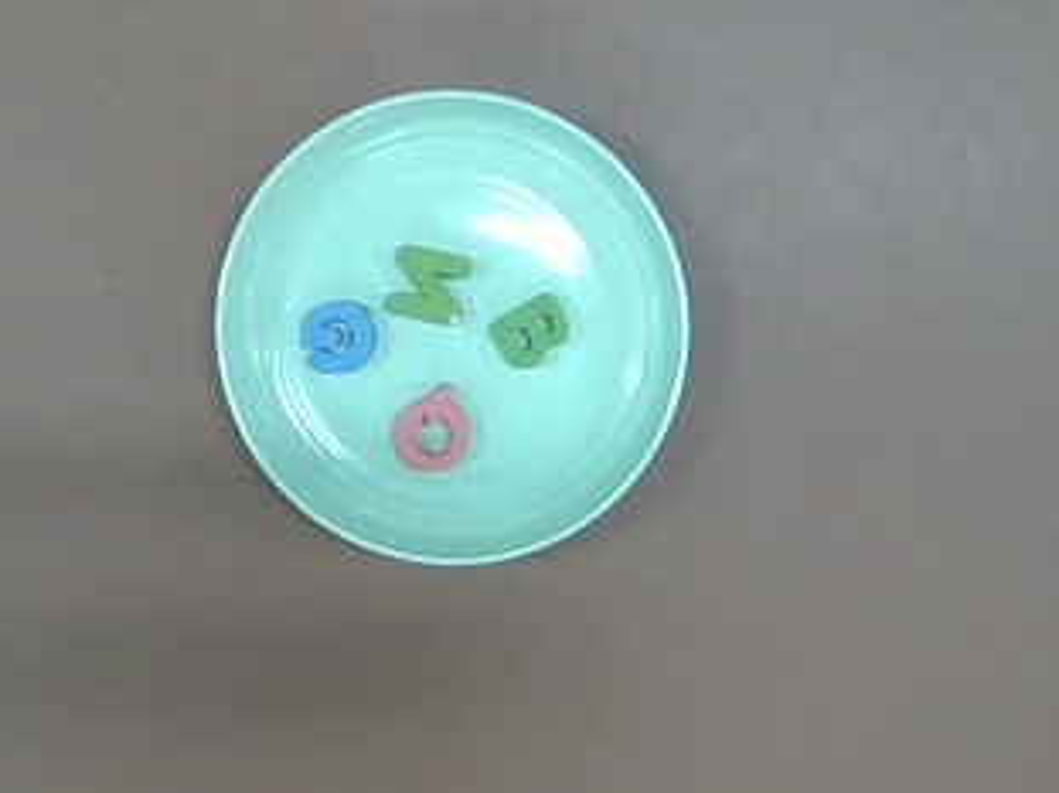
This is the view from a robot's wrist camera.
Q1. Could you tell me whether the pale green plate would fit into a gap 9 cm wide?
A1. nope

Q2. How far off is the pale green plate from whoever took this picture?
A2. 57.2 cm

